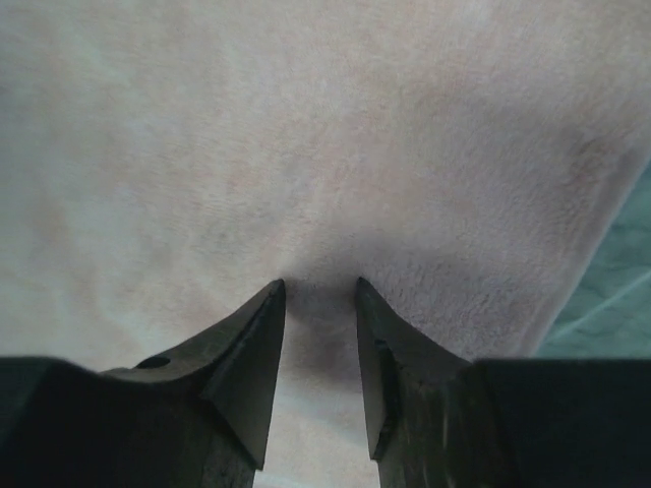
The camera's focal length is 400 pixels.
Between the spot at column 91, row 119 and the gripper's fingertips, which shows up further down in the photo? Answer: the gripper's fingertips
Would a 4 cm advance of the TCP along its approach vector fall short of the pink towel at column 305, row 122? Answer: no
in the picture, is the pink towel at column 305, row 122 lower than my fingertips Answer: no
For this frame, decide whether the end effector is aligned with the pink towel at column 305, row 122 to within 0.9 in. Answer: no
